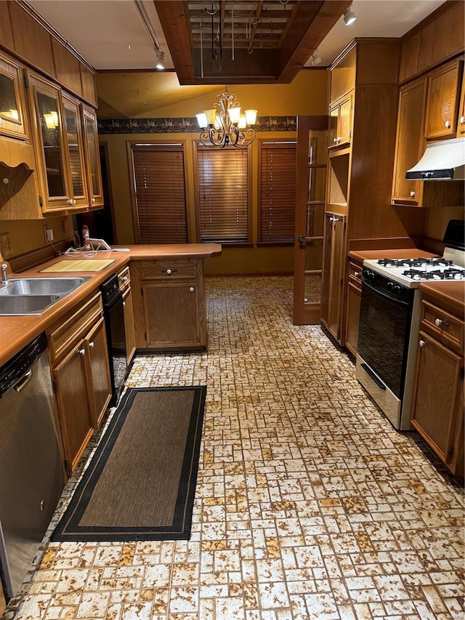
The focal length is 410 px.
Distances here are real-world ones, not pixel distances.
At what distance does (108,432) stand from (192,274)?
152 centimetres

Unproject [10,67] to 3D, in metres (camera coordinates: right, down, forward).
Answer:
(-1.15, -1.25, 2.14)

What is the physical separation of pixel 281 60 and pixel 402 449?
8.96ft

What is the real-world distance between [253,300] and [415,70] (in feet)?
10.7

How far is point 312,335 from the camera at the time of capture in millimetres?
4266

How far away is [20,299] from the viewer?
90.4 inches

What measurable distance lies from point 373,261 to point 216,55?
1894mm

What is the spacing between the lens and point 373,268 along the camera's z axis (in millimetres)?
2814

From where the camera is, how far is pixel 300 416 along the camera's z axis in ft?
9.07

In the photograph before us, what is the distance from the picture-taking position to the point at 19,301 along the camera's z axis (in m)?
2.30

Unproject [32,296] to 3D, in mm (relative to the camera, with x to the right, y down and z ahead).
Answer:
(-1083, -75, 2236)

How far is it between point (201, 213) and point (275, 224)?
122 cm

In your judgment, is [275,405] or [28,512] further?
[275,405]

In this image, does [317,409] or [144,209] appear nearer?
[317,409]

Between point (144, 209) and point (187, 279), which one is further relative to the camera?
point (144, 209)

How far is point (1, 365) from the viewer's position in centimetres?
139

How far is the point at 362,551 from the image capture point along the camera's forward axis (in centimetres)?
173

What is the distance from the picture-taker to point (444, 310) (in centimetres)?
209

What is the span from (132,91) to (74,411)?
3.87 metres

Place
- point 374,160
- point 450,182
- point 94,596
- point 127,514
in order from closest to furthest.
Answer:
1. point 94,596
2. point 127,514
3. point 450,182
4. point 374,160

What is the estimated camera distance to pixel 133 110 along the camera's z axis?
5.65 metres

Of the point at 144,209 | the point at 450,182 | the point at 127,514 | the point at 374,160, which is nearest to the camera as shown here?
the point at 127,514

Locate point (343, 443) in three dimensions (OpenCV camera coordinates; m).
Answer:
(0.66, 0.79, 2.45)
